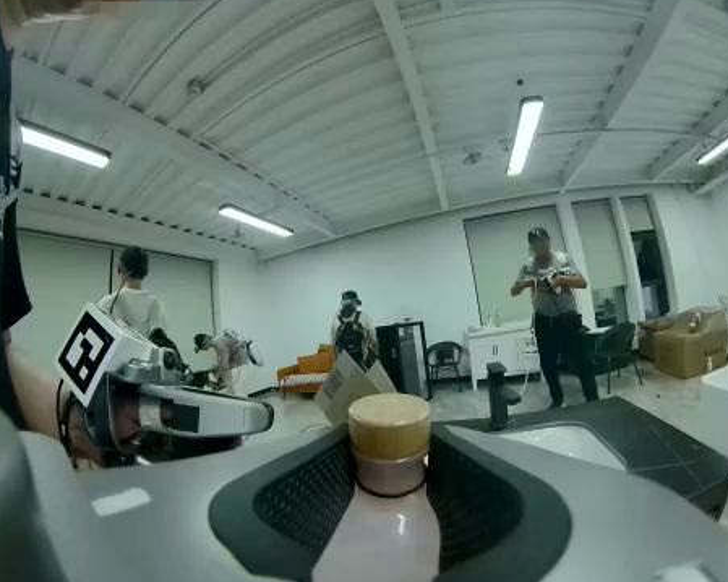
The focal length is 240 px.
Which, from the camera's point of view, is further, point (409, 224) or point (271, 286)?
point (271, 286)

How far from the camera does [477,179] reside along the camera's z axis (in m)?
3.096

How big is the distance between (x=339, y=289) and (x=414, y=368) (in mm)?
2055

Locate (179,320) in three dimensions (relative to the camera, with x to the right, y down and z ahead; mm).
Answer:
(-3034, 420, 3594)

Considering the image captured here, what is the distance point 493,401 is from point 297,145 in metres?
2.613

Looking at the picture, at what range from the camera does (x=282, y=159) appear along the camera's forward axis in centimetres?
242.8

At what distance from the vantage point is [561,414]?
0.525m

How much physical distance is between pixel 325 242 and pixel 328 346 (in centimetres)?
189.8

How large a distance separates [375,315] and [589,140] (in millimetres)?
3859

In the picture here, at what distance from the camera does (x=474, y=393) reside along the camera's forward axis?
8.910 ft

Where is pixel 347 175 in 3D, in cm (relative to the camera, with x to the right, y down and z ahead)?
(-21.8, -140.3, 289.4)

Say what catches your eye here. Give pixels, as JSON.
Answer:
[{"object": "small pale-pink bottle", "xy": [376, 547]}]

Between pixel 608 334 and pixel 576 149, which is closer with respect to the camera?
pixel 608 334

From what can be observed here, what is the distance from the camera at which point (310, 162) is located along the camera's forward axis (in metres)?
2.557

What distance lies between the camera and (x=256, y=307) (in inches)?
192.38

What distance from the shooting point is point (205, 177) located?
2454 millimetres

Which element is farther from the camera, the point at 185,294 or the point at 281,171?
the point at 185,294

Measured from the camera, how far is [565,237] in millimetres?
3031
